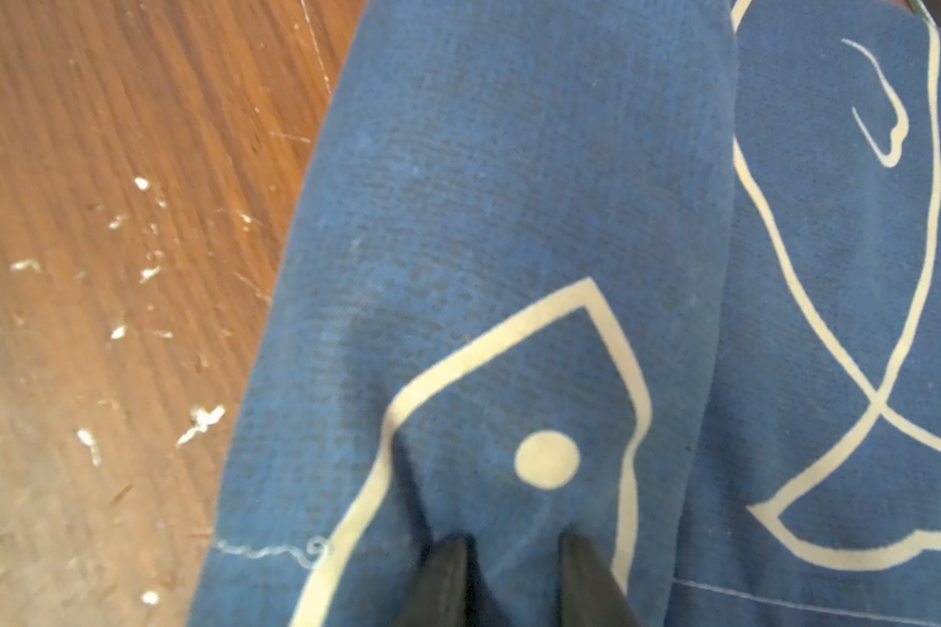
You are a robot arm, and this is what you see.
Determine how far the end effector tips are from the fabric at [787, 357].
10.5 cm
